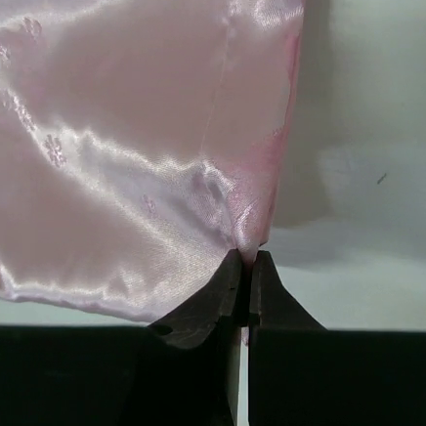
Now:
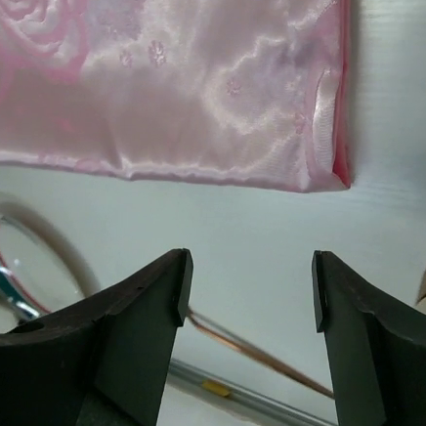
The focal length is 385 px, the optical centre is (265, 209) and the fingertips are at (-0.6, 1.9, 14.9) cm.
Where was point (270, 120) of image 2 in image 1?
[191, 250]
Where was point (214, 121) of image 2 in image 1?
[124, 243]
